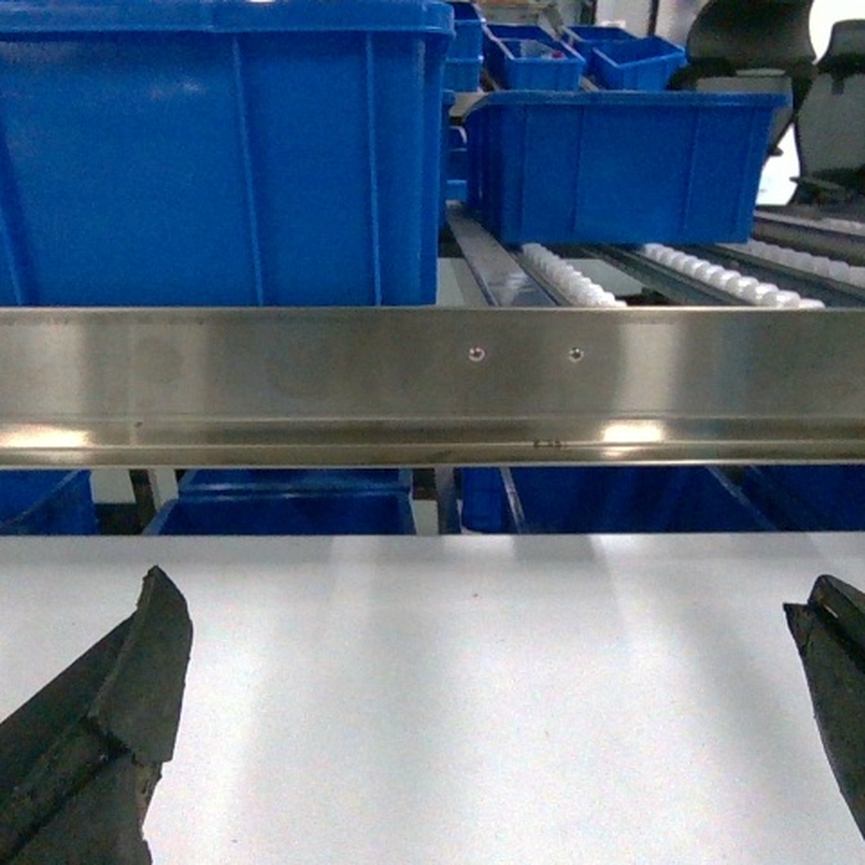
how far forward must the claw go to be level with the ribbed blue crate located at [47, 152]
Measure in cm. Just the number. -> 33.5
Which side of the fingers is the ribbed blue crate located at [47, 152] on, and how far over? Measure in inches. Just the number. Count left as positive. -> 8.3
